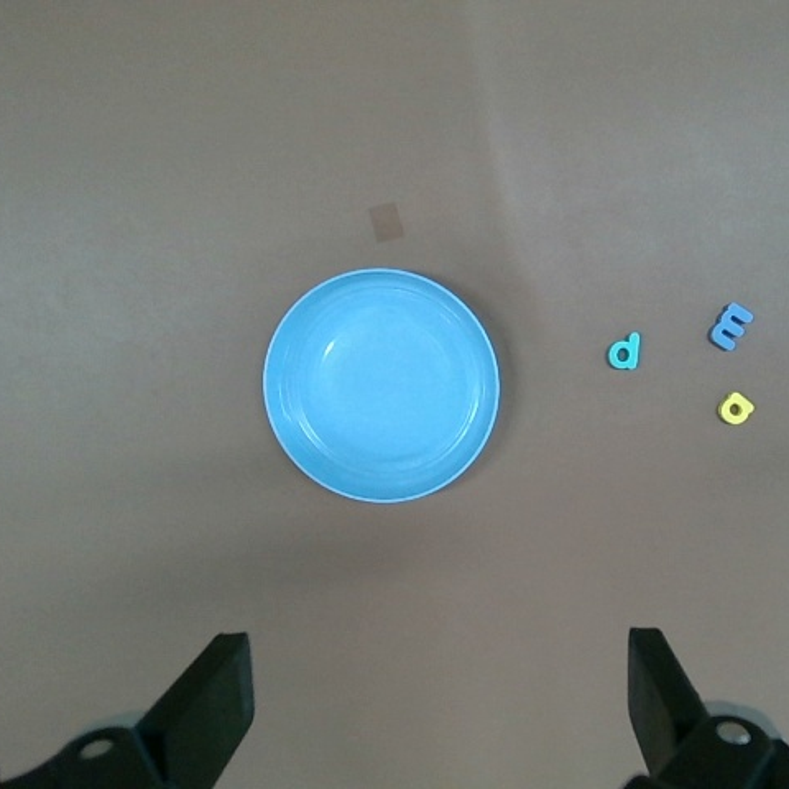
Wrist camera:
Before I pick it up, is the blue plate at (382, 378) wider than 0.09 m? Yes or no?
Yes
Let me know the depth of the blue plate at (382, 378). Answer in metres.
0.553 m
